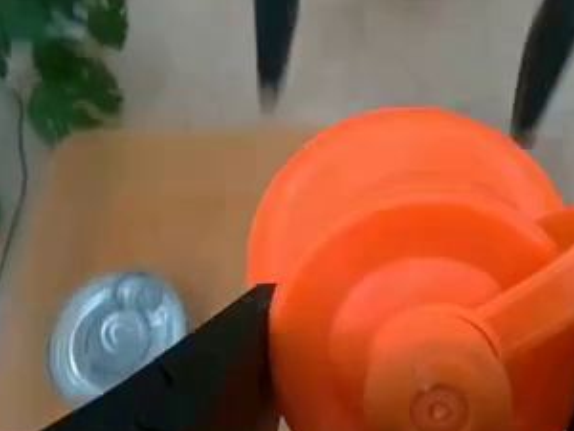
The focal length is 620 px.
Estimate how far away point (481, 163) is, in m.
0.11
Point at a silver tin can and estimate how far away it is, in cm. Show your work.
Location: (121, 324)
Edge pixels: (51, 368), (170, 289)
Size in pixels = √((170 - 51)² + (368 - 289)²) = 143 px
True size ≈ 8.2 cm
Depth = focal length · true size / size in pixels = 620 · 8.2 / 143 = 35.6 cm
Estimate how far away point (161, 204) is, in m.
0.44
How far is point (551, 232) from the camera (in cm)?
9.3
